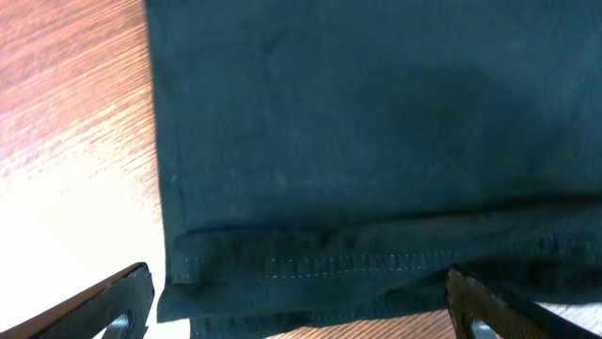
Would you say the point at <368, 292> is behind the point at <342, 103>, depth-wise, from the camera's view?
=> No
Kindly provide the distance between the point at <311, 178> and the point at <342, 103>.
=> Around 4.5 cm
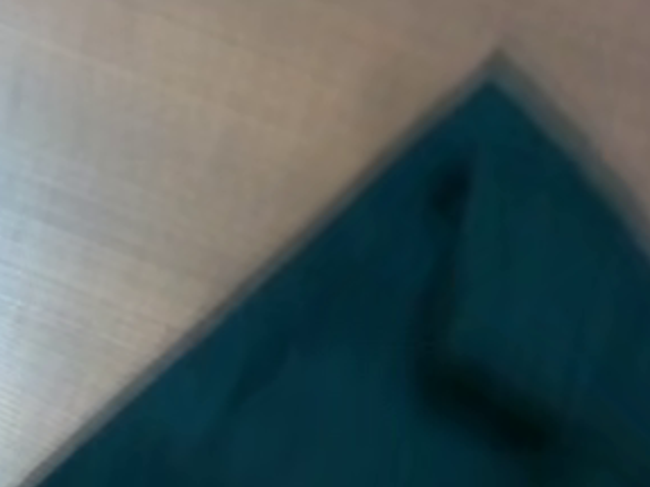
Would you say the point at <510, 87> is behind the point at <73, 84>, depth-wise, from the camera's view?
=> Yes
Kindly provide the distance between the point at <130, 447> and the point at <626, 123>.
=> Around 22.5 cm
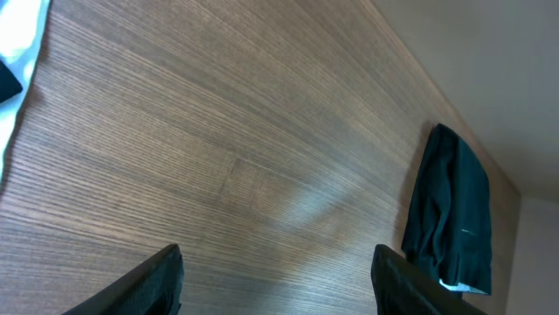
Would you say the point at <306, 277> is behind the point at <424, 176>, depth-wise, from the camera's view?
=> No
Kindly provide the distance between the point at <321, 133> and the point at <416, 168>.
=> Around 22.7 cm
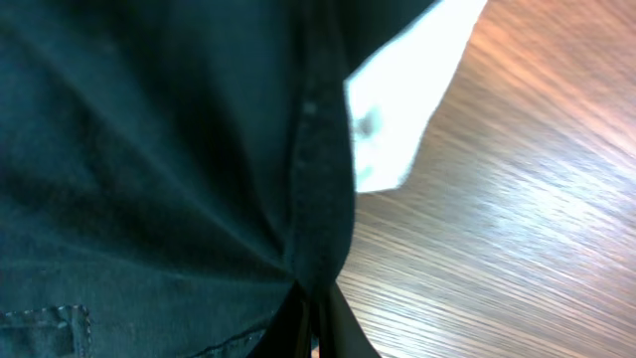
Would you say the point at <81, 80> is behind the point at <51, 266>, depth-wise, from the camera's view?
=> No
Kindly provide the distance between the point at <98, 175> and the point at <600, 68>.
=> Around 18.5 cm
